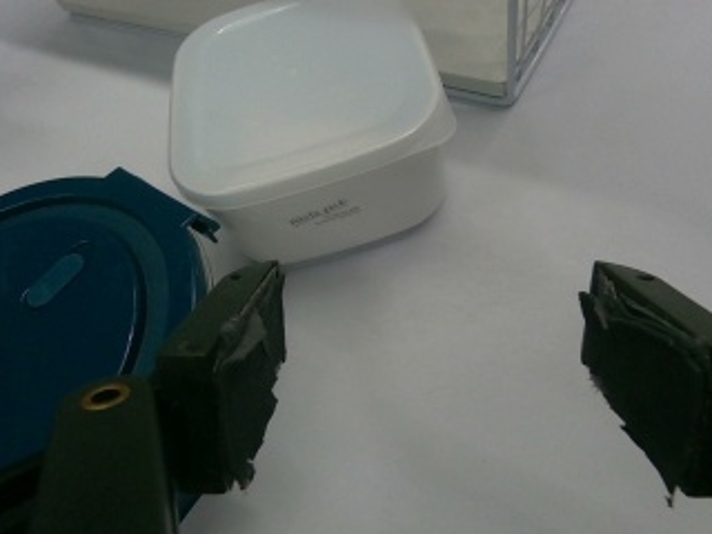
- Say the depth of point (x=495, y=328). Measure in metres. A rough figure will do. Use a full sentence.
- Point (x=495, y=328) is at a depth of 0.20 metres.
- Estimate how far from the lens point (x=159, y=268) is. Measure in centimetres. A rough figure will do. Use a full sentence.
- Seen from the camera, point (x=159, y=268) lies at a depth of 19 centimetres.
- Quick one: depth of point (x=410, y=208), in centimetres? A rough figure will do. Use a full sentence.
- From where the picture was taken, point (x=410, y=208) is about 21 centimetres away.
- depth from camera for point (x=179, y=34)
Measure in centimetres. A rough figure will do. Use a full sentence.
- Point (x=179, y=34) has a depth from the camera of 37 centimetres.
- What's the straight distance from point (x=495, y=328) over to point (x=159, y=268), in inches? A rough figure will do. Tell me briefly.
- Straight-line distance, point (x=495, y=328) to point (x=159, y=268): 5 inches.
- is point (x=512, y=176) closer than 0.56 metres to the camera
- Yep
